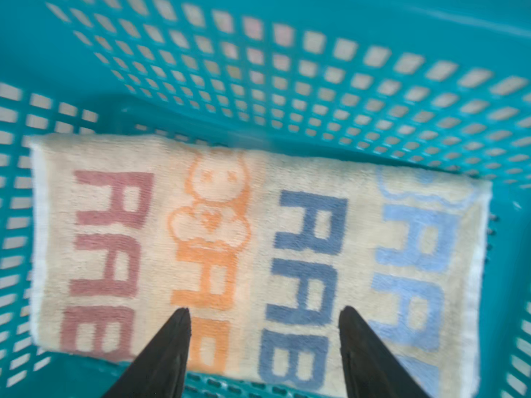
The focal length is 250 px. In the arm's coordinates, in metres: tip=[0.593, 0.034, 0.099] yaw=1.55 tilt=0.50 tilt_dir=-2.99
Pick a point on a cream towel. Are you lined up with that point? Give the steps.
Cream towel: at (263, 239)
Spot straight below the gripper: (271, 273)
Offset right in the picture: about -0.004 m
Offset up in the picture: about 0.020 m
Picture right, in the arm's axes = (cos(yaw), sin(yaw)) = (cos(1.55), sin(1.55)) = (0.021, 1.000)
Picture up, in the arm's axes = (-sin(yaw), cos(yaw)) = (-1.000, 0.021)
Move = offset right * picture right + offset up * picture up = -0.004 * (0.021, 1.000) + 0.020 * (-1.000, 0.021) = (-0.020, -0.004) m
New position = tip + move = (0.593, 0.034) + (-0.020, -0.004) = (0.573, 0.030) m
Length of the move = sqrt((-0.020)^2 + (-0.004)^2) = 0.02040 m
Lined up (within 0.02 m)? 0.02040 >= 0.02, so no
